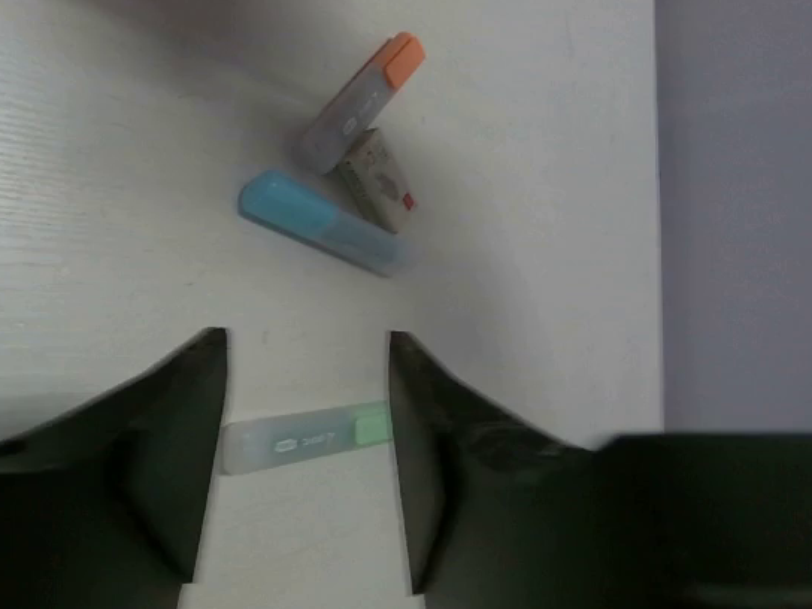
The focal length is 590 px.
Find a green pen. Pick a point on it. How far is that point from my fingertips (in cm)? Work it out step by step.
Where the fingertips would meet: at (306, 343), depth ≈ 14.9 cm
Green pen: at (306, 435), depth ≈ 28.7 cm
Forward = object depth - fingertip depth = 28.7 - 14.9 = 13.8 cm
Right of the fingertips ≈ -0.5 cm
Down from the fingertips ≈ 6.0 cm
Distance = sqrt(forward^2 + right^2 + down^2) = sqrt(13.8^2 + (-0.5)^2 + 6.0^2) = 15.1 cm
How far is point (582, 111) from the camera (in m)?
0.577
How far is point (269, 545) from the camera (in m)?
0.283
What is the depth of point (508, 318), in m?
0.458
